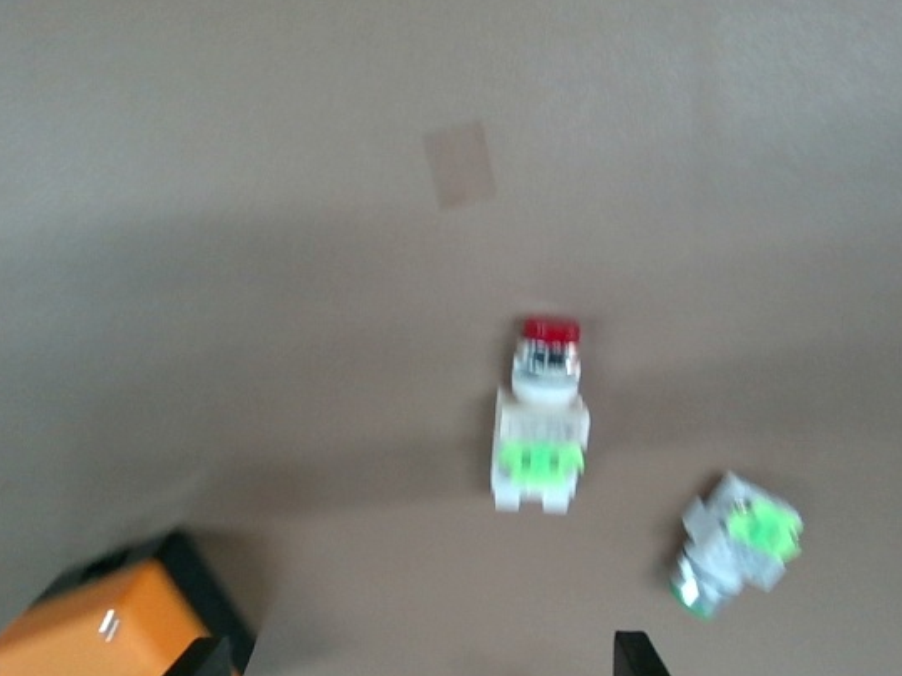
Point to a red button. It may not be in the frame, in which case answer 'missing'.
[553, 330]
